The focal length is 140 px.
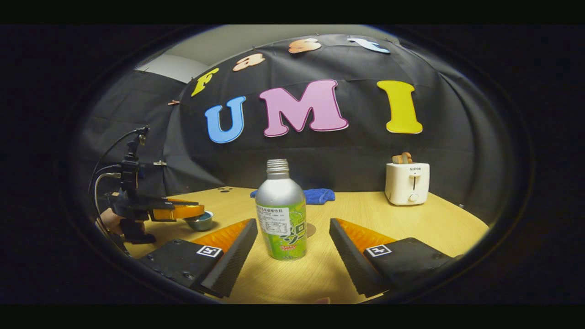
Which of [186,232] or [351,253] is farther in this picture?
[186,232]

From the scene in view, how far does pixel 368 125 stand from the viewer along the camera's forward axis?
0.42m

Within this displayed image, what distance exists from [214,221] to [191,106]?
0.75 metres

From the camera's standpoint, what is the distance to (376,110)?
1.279 ft

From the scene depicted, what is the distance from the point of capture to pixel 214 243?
0.273 ft

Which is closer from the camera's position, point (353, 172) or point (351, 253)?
point (351, 253)

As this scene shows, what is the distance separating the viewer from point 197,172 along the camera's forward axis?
2.302 ft

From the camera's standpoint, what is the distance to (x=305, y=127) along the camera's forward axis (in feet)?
1.65

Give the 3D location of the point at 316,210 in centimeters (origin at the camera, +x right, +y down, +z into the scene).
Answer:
(6.8, 11.8, 39.4)

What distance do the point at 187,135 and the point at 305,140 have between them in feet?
2.25

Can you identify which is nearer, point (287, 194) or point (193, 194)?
point (287, 194)

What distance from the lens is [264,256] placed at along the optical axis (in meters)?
0.19

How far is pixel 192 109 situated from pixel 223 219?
74.0 centimetres

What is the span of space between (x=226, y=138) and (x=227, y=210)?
42.1 centimetres

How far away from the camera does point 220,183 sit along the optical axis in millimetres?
758

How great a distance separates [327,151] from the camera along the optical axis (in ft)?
1.68

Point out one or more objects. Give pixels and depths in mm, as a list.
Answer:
- teacup (201, 221): 235 mm

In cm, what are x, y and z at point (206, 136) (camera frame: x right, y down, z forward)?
(-51.3, -26.3, 66.4)
